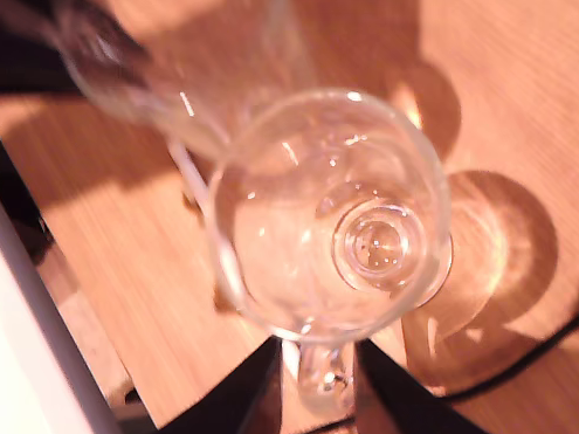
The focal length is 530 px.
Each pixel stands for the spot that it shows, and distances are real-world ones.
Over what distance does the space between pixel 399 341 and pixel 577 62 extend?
0.14 meters

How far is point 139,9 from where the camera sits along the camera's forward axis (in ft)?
0.97

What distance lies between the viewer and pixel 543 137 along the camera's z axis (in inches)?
8.72

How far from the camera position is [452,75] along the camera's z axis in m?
0.24

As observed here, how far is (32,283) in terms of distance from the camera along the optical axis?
0.31 metres

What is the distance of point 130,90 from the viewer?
0.566 ft

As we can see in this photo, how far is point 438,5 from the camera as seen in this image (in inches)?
9.60

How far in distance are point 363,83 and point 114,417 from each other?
212 mm

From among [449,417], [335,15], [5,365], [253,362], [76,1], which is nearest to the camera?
[449,417]

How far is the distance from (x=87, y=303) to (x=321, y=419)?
5.72 inches

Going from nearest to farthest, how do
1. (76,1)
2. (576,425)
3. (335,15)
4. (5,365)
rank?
(76,1)
(576,425)
(335,15)
(5,365)

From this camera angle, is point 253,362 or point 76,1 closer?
point 253,362

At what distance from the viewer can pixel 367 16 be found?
254mm

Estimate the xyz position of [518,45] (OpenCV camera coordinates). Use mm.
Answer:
(99, -74, 230)

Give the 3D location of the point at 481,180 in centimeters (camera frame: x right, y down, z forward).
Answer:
(8.2, -1.6, 22.7)

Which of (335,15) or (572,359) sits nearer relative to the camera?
(572,359)

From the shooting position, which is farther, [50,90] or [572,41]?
[572,41]

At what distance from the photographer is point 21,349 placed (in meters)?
0.29

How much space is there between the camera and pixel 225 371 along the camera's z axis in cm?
25.2

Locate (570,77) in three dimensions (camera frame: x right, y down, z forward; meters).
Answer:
(0.117, -0.058, 0.222)

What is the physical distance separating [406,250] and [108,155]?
167 mm

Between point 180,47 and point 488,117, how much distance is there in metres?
0.16

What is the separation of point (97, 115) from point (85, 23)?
142 mm
